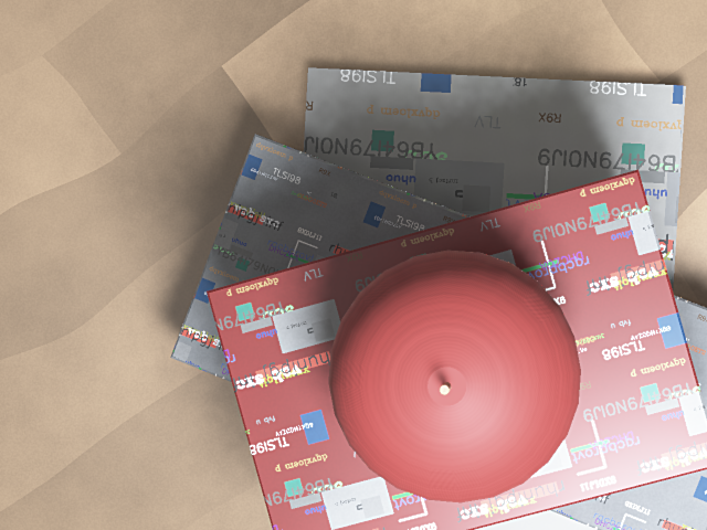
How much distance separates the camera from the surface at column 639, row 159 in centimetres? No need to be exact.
59
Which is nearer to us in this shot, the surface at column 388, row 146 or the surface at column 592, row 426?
surface at column 592, row 426
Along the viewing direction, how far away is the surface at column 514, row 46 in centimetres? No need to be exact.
61
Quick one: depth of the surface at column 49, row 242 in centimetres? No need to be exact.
63
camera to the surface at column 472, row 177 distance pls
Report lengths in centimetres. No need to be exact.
60
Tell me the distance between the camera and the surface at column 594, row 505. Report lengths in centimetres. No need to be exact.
57
